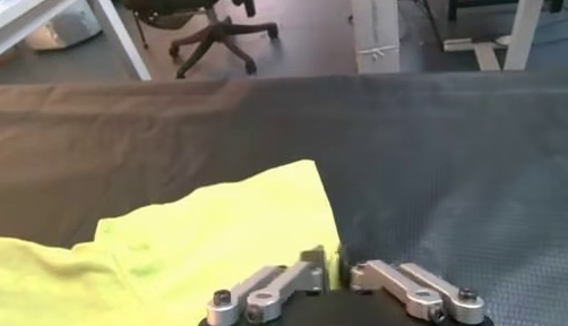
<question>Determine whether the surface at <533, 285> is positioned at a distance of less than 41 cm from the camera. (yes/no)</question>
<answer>Yes</answer>
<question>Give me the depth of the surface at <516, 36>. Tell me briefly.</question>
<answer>The depth is 111.0 cm.</answer>
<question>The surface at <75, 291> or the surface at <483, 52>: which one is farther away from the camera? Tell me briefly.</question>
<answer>Farther: the surface at <483, 52></answer>
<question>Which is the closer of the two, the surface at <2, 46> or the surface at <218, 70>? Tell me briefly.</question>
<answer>The surface at <2, 46>, I think.</answer>
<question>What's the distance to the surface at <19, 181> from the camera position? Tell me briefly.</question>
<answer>I'd say 36.3 cm.</answer>
